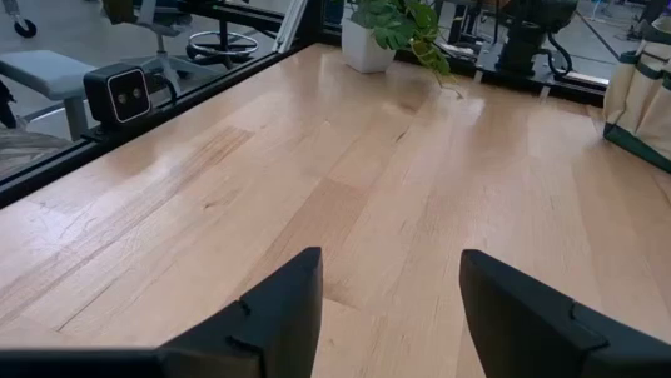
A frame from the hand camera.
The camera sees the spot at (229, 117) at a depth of four hundred fifty-four millimetres.
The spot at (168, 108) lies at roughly four hundred forty-two millimetres from the camera.
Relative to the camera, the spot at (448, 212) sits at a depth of three hundred forty-three millimetres.
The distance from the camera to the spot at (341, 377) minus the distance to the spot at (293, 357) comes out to one hundred thirty-four millimetres.
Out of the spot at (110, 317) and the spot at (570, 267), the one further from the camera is the spot at (570, 267).
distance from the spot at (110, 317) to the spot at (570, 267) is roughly three hundred eleven millimetres
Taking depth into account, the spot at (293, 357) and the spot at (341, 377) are one hundred fifty-one millimetres apart.
